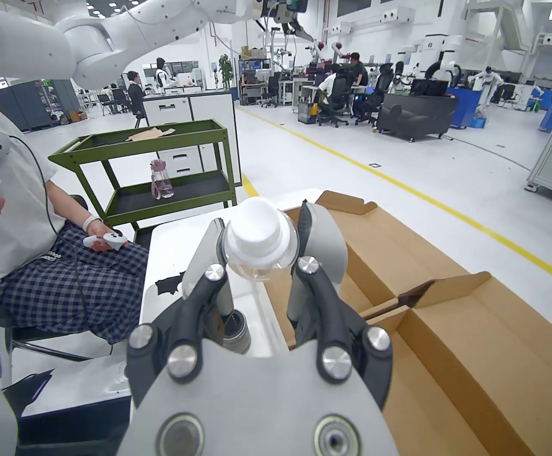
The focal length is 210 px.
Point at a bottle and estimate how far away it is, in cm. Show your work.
Position in the image: (161, 189)
Edge pixels: (156, 159), (163, 197)
Span in the image = sqrt((163 - 156)^2 + (197 - 159)^2) = 39 px
Physical span: about 21.6 cm
Distance from the camera = focal length * physical span / span in the image = 210 * 21.6 / 39 = 116.3 cm
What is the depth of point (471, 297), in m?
0.383
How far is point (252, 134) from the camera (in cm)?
369.3
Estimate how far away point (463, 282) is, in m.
0.354
